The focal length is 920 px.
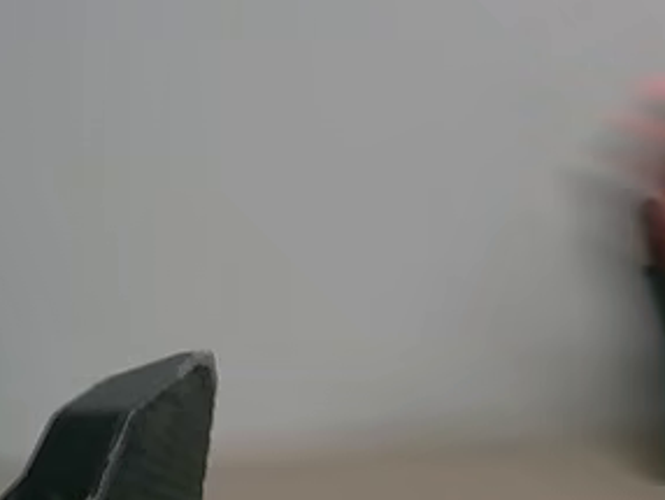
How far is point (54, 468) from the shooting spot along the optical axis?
2.75 inches

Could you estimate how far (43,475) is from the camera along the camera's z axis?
2.72 inches

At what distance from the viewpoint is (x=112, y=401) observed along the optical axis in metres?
0.08

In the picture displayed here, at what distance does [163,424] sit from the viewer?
0.274 ft

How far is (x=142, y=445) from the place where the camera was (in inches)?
3.02
